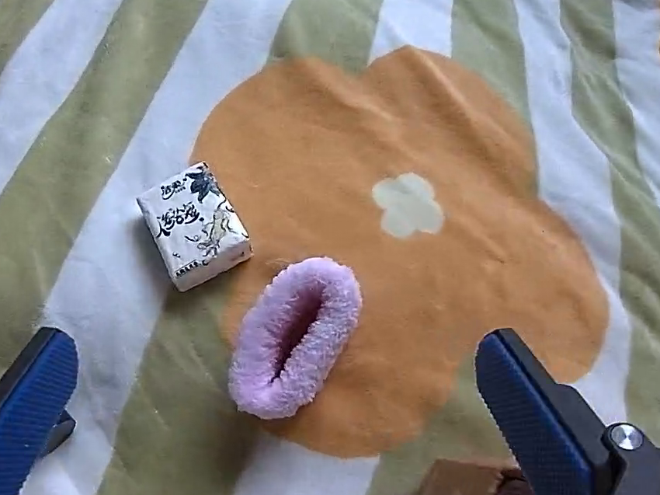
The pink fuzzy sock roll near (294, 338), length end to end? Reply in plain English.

Lengthwise, the pink fuzzy sock roll near (294, 338) comes in at around 0.079 m.

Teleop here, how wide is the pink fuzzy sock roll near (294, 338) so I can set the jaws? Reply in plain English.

The span of the pink fuzzy sock roll near (294, 338) from edge to edge is 0.045 m.

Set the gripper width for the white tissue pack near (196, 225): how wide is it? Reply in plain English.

The span of the white tissue pack near (196, 225) from edge to edge is 0.048 m.

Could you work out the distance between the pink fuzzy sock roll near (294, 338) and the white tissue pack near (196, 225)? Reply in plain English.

The 3D distance between the pink fuzzy sock roll near (294, 338) and the white tissue pack near (196, 225) comes to 0.086 m.

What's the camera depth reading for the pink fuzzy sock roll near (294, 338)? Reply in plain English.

From where the picture was taken, the pink fuzzy sock roll near (294, 338) is about 0.211 m away.

